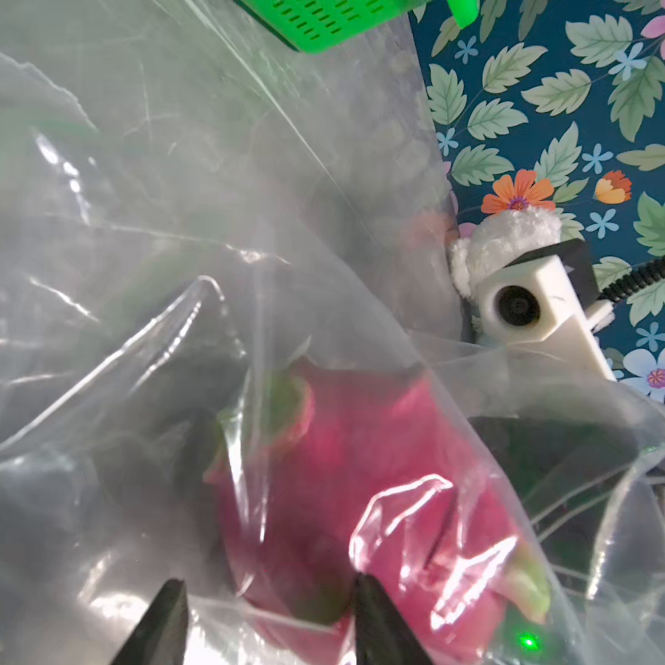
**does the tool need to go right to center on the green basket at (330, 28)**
Yep.

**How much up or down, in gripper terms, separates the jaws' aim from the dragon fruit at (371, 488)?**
Roughly 0.8 inches up.

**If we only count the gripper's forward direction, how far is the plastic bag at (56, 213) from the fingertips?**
2.7 inches ahead.

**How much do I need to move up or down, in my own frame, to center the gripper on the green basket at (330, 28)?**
A correction of 5.8 inches up.

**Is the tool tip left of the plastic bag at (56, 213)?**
Nope.

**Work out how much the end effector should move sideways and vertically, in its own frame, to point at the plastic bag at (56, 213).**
Move the gripper 2.7 inches to the left and 2.8 inches up.

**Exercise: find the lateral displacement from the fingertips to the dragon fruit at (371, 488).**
From here, 0.9 inches to the right.

